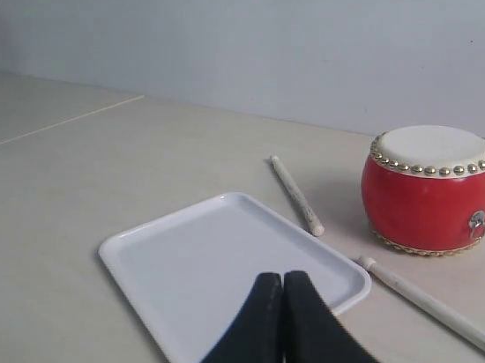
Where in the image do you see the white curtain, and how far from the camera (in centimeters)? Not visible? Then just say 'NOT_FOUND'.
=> NOT_FOUND
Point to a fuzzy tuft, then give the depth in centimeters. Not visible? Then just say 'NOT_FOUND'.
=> NOT_FOUND
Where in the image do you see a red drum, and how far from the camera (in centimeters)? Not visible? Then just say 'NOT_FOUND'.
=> (429, 189), 41.0 centimeters
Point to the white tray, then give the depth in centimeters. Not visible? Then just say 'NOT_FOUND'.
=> (219, 266), 46.0 centimeters
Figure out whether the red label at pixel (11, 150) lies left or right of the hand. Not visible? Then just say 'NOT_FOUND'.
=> NOT_FOUND
